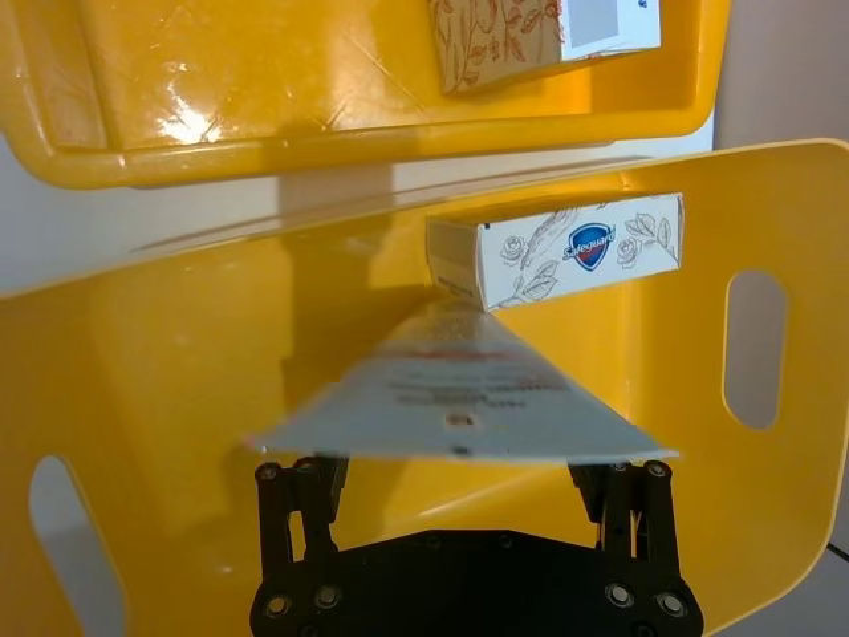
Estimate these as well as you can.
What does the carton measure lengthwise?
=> ~109 mm
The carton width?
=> ~33 mm
